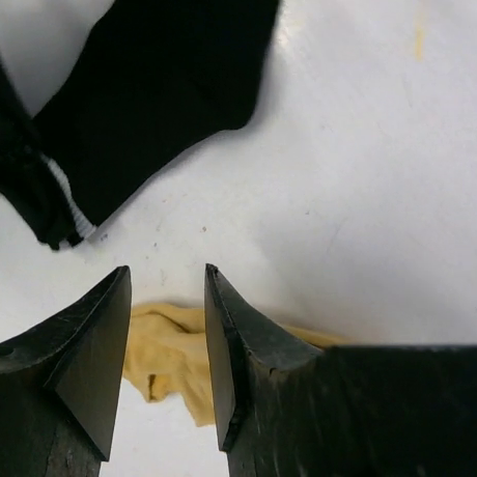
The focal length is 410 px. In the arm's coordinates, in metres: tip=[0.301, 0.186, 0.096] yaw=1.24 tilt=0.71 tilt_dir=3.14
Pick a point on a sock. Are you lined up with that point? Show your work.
Sock: pixel (166, 75)
Going straight down, the gripper lands at: (214, 228)
Error right in the picture ≈ -0.025 m
Error up in the picture ≈ 0.082 m
Picture right, in the arm's axes = (cos(yaw), sin(yaw)) = (cos(1.24), sin(1.24)) = (0.325, 0.946)
Picture up, in the arm's axes = (-sin(yaw), cos(yaw)) = (-0.946, 0.325)
Move = error right · picture right + error up · picture up = -0.025 · (0.325, 0.946) + 0.082 · (-0.946, 0.325) = (-0.086, 0.003) m
Target = tip + move = (0.301, 0.186) + (-0.086, 0.003) = (0.215, 0.189) m
Distance to move = √((-0.086)² + 0.003²) = 0.086 m
Lined up (within 0.02 m)? 0.086 ≥ 0.02, so no
